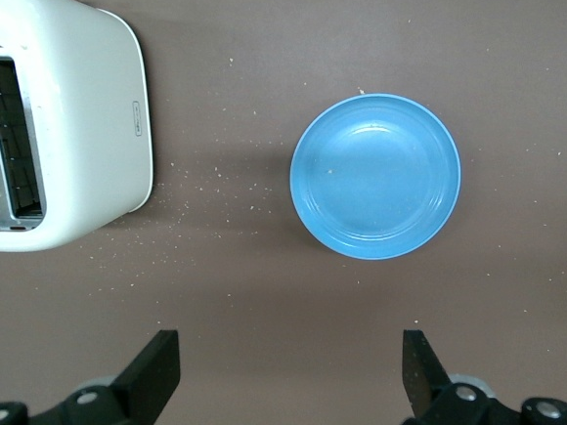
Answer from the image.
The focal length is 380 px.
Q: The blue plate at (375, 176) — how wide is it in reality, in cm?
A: Approximately 20.0 cm.
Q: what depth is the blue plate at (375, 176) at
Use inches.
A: Approximately 18.1 in.
